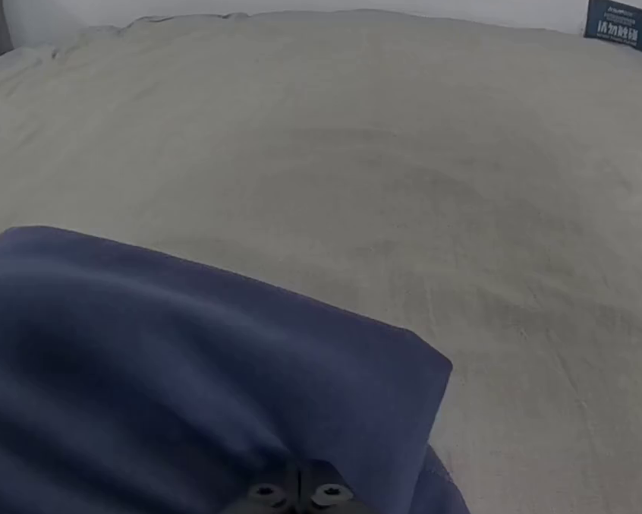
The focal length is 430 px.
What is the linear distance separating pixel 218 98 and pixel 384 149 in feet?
0.61

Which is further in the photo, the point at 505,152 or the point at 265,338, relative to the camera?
the point at 505,152

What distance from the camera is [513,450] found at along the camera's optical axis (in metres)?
0.13

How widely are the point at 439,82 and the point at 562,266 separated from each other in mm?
279

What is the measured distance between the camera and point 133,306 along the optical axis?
129 millimetres

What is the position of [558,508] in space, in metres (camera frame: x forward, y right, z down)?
(0.109, 0.077, 0.079)

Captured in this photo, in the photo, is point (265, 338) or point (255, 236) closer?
point (265, 338)

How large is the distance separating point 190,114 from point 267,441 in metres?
0.32

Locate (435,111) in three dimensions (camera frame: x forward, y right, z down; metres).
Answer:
(0.340, 0.095, -0.121)

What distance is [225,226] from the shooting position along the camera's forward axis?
22.3 centimetres

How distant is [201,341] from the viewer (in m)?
0.12

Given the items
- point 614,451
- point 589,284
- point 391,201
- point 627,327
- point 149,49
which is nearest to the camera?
point 614,451

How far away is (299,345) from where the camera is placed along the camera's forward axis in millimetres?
127

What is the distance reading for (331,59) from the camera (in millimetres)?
480

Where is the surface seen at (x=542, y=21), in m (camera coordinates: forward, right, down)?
(0.873, 0.547, -0.583)

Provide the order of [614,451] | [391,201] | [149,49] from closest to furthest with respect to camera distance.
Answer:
[614,451] < [391,201] < [149,49]

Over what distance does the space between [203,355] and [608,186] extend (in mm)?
276

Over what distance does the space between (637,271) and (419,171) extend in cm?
14.3

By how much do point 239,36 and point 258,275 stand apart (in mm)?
610

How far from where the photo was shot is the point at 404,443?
0.12 meters

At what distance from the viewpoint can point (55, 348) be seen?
12.3cm

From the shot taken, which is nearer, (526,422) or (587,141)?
(526,422)

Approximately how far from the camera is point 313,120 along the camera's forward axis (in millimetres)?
328
